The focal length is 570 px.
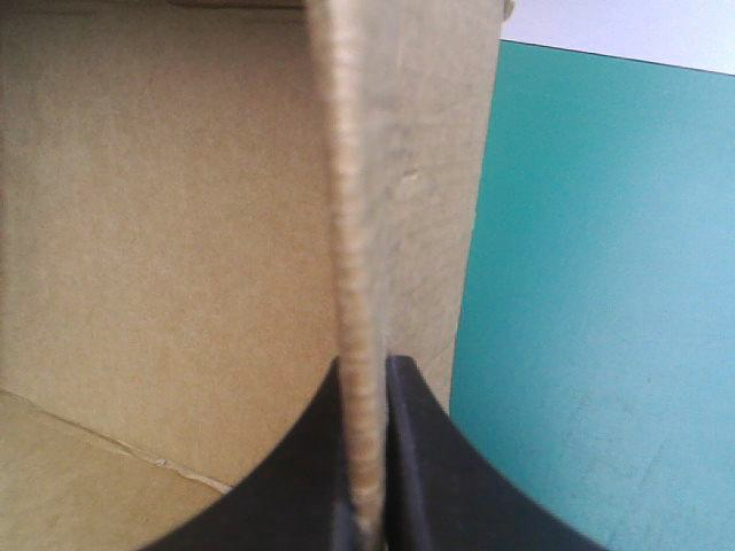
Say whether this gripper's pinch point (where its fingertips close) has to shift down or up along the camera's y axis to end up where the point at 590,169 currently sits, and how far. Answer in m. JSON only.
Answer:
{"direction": "up", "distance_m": 0.092}

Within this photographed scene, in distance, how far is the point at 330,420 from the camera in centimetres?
9.1

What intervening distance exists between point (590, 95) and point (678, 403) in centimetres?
25.5

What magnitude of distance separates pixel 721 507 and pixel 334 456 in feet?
1.022

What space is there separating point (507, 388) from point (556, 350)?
0.133ft

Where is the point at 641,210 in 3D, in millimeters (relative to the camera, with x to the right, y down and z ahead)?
(194, -27, 403)

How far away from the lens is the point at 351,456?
8.2cm

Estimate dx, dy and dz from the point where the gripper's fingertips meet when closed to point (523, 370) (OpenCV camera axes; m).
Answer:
(0.100, 0.047, 0.246)

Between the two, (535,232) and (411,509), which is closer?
(411,509)

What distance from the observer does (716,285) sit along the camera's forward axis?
0.362 m

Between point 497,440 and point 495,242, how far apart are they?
14.3 cm

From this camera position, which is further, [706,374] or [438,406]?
[706,374]

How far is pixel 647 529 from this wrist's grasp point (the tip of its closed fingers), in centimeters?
26.5

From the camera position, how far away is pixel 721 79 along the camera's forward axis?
44.2cm

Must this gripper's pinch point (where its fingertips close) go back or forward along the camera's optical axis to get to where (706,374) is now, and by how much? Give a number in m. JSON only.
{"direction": "forward", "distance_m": 0.215}

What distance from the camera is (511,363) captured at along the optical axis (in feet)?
1.223

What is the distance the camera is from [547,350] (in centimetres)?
37.0

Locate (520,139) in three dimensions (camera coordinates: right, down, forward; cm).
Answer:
(12.6, -9.0, 46.6)

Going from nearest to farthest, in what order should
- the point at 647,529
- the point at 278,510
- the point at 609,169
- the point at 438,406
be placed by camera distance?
the point at 278,510 → the point at 438,406 → the point at 647,529 → the point at 609,169

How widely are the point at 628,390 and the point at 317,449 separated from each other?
1.032 ft

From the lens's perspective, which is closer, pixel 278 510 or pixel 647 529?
pixel 278 510

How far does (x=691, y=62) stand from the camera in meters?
0.475

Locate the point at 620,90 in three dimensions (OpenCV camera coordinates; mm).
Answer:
(207, -129, 465)

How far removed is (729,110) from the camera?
426mm

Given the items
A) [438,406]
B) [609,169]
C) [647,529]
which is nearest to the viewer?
[438,406]

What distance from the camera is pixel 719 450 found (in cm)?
31.5

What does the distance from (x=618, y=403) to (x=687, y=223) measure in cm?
13.7
